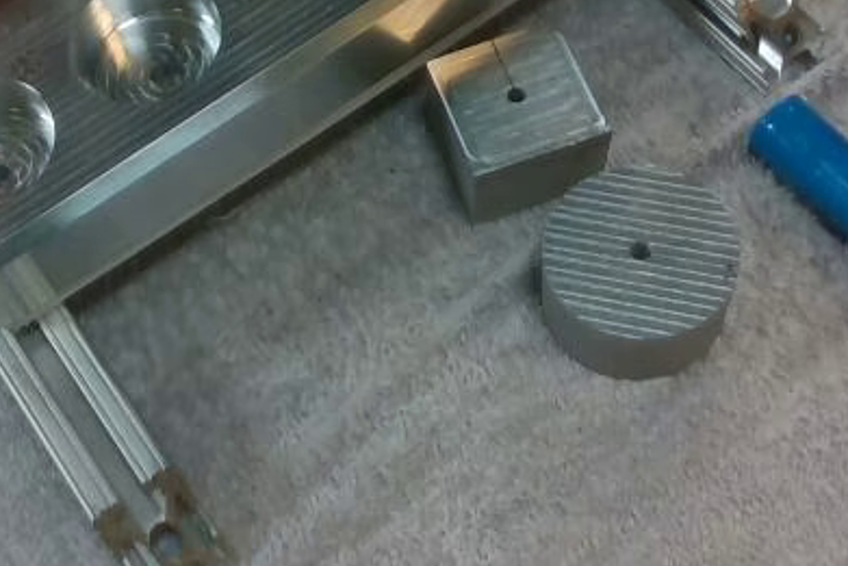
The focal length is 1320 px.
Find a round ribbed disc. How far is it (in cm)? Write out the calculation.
Position in the image: (640, 243)
Endpoints: (640, 170), (640, 378)
Span in the image = 378 - 170 = 208 px
Actual span ~ 5.4 cm
Depth = focal length * actual span / span in the image = 1320 * 5.4 / 208 = 34.3 cm
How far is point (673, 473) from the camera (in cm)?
33.8
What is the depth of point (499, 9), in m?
0.378
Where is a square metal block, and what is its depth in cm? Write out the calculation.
Position in the image: (519, 122)
Endpoints: (444, 146), (590, 96)
Span in the image = sqrt((590 - 444)**2 + (146 - 96)**2) = 154 px
Actual span ~ 4.1 cm
Depth = focal length * actual span / span in the image = 1320 * 4.1 / 154 = 35.1 cm
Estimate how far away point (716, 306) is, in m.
0.327
